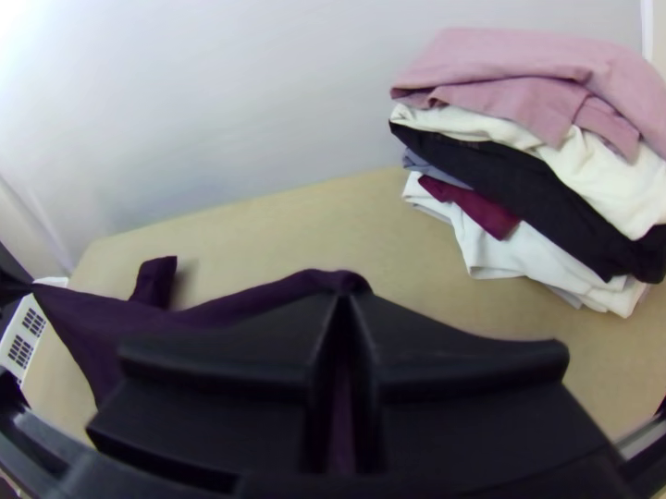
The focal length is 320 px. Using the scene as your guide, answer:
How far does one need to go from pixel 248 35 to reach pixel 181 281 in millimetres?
425

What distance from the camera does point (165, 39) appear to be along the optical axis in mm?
421

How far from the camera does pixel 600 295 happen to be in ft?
0.69

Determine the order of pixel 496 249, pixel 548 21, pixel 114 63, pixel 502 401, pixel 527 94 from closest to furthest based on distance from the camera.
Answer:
1. pixel 502 401
2. pixel 527 94
3. pixel 496 249
4. pixel 548 21
5. pixel 114 63

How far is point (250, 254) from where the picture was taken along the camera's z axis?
47.4 centimetres

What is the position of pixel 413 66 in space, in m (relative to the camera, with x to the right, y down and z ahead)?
(0.086, -0.193, 0.289)

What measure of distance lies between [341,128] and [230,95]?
0.715ft

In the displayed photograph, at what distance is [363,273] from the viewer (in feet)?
1.24

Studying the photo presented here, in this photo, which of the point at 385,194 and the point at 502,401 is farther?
the point at 385,194

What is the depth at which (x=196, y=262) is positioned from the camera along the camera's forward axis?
50.7cm

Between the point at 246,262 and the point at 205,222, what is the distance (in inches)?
7.22

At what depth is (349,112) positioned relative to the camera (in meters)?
0.53

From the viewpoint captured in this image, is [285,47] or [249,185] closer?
[285,47]

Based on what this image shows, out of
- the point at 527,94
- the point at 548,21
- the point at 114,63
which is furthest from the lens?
the point at 114,63

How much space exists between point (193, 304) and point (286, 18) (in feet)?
1.54

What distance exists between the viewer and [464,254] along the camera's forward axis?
314 mm

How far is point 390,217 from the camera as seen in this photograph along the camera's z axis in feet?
1.39

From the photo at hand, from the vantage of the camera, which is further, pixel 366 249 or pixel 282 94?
pixel 282 94

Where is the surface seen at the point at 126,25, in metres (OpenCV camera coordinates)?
(-0.400, -0.401, 0.387)

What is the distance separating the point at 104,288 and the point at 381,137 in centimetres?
66.8

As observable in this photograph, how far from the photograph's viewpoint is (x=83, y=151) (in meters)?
0.60

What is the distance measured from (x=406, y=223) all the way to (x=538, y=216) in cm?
19.1

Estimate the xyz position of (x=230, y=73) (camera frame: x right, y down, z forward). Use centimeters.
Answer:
(-18.6, -30.5, 47.8)
